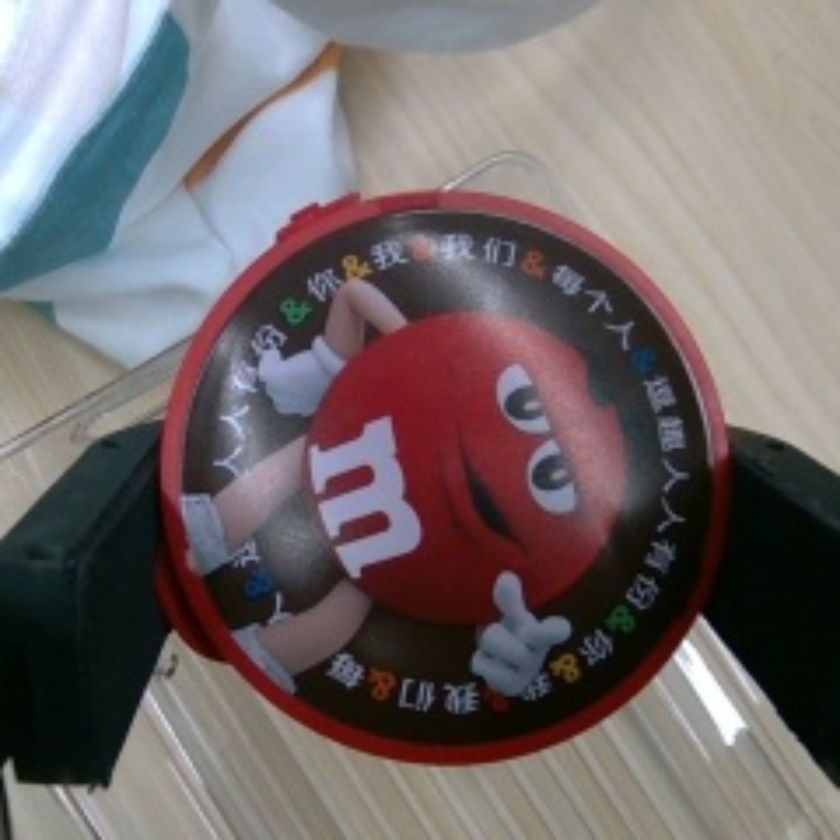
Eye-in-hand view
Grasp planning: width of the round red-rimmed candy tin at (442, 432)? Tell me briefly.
To grasp the round red-rimmed candy tin at (442, 432), the gripper must open about 5.7cm.

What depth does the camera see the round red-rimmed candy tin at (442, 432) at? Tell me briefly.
The round red-rimmed candy tin at (442, 432) appears at a camera distance of 7.4cm.

